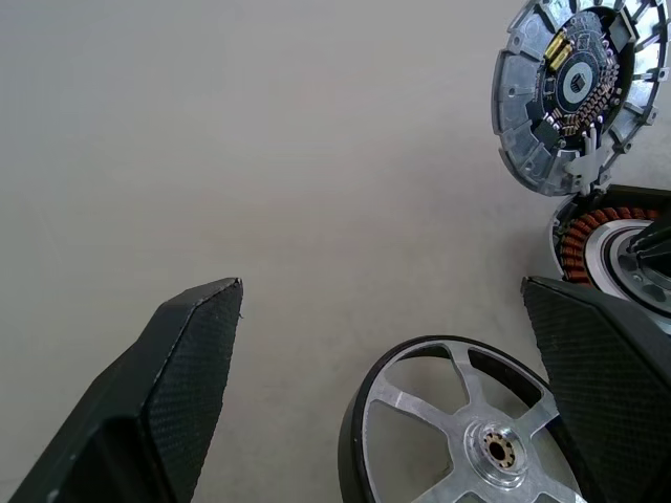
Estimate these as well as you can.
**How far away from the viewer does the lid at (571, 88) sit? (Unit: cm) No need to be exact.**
14 cm

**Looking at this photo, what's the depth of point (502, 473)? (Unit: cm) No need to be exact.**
10 cm

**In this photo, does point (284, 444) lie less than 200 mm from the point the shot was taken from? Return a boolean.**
true

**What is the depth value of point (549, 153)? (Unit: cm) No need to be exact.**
15 cm

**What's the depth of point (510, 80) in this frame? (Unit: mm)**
128 mm

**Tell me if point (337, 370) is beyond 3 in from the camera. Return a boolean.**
true

